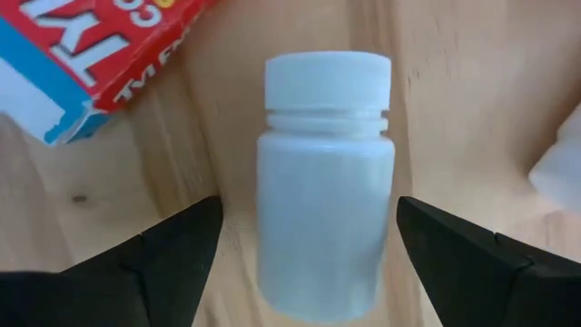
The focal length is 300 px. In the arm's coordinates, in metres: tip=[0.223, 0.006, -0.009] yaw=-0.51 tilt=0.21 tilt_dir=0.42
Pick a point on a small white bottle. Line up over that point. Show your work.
Small white bottle: pixel (324, 182)
Going straight down, the gripper lands at: (317, 214)
Offset right in the picture ~ -0.004 m
Offset up in the picture ~ 0.019 m
Picture right, in the arm's axes = (cos(yaw), sin(yaw)) = (cos(-0.51), sin(-0.51)) = (0.873, -0.488)
Picture up, in the arm's axes = (-sin(yaw), cos(yaw)) = (0.488, 0.873)
Move = offset right * picture right + offset up * picture up = -0.004 * (0.873, -0.488) + 0.019 * (0.488, 0.873) = (0.006, 0.019) m
Target = tip + move = (0.223, 0.006) + (0.006, 0.019) = (0.229, 0.025) m
Distance to move = sqrt(0.006**2 + 0.019**2) = 0.01992 m
Already lined up (within 0.02 m)? 0.01992 < 0.02, so yes
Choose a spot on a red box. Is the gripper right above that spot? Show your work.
Red box: pixel (100, 45)
Going straight down, the gripper lands at: (317, 214)
Offset right in the picture ~ -0.063 m
Offset up in the picture ~ 0.054 m
Picture right, in the arm's axes = (cos(yaw), sin(yaw)) = (cos(-0.51), sin(-0.51)) = (0.873, -0.488)
Picture up, in the arm's axes = (-sin(yaw), cos(yaw)) = (0.488, 0.873)
Move = offset right * picture right + offset up * picture up = -0.063 * (0.873, -0.488) + 0.054 * (0.488, 0.873) = (-0.029, 0.078) m
Target = tip + move = (0.223, 0.006) + (-0.029, 0.078) = (0.194, 0.084) m
Distance to move = sqrt((-0.029)**2 + 0.078**2) = 0.083 m
Lined up (within 0.02 m)? 0.083 >= 0.02, so no
